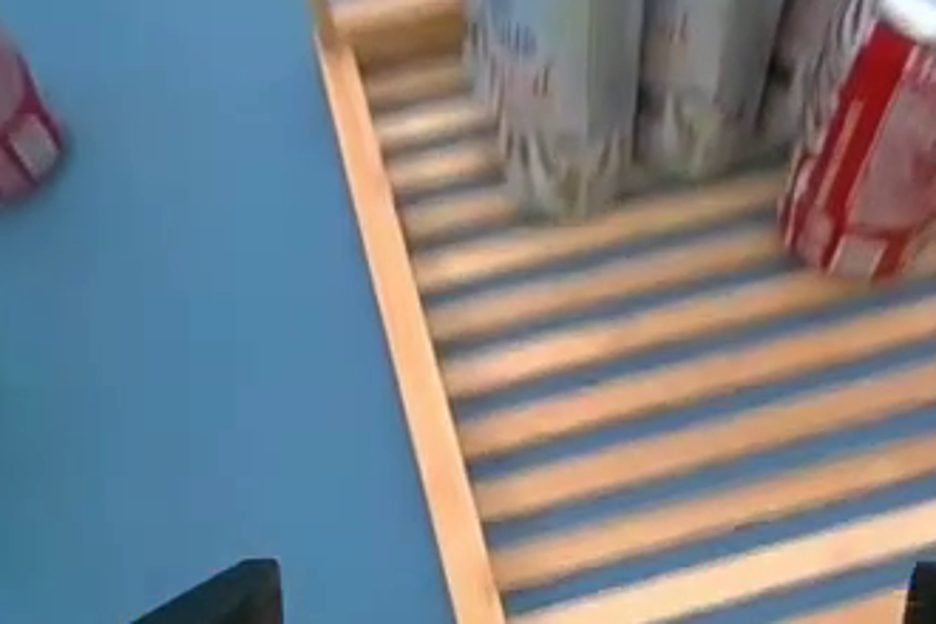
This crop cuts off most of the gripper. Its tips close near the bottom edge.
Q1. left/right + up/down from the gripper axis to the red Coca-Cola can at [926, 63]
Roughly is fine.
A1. It's 0.11 m right and 0.07 m up in the gripper's frame.

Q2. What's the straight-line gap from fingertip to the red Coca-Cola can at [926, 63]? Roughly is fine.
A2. 0.25 m away.

